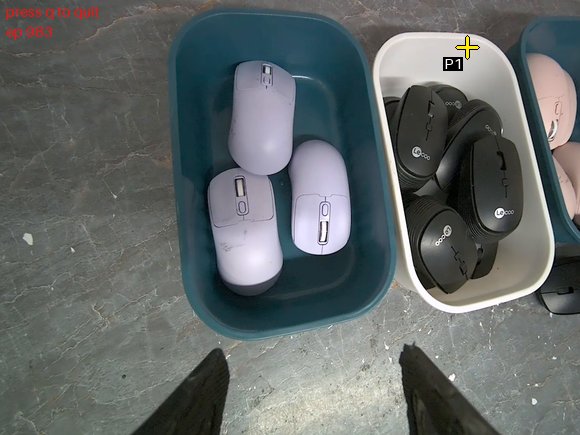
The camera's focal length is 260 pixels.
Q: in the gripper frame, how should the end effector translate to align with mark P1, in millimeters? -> right 159 mm / up 117 mm
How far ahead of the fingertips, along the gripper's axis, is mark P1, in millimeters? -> 255 mm
